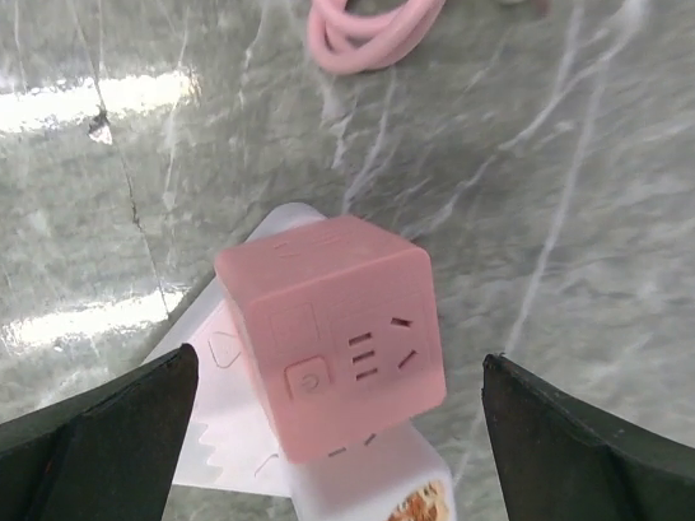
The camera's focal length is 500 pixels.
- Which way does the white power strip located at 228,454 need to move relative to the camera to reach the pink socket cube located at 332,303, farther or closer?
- Closer.
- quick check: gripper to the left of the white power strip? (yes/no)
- No.
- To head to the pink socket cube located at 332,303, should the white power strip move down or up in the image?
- Up.
